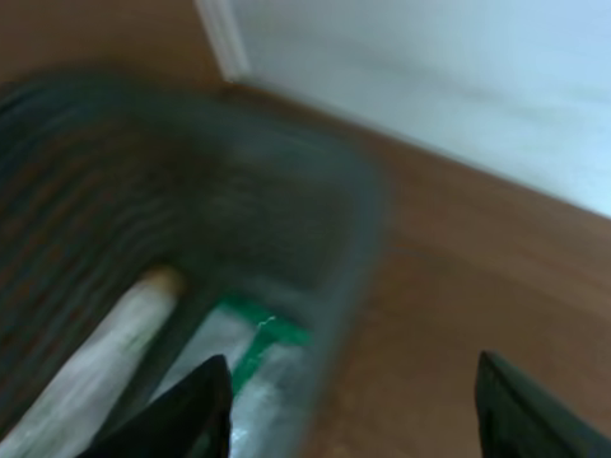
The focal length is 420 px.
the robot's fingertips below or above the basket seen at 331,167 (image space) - below
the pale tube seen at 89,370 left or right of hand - left
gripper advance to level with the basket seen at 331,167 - 19 cm
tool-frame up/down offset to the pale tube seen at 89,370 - 23 cm down
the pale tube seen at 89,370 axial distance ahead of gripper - 23 cm
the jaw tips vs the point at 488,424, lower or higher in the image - higher
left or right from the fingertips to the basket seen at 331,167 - left
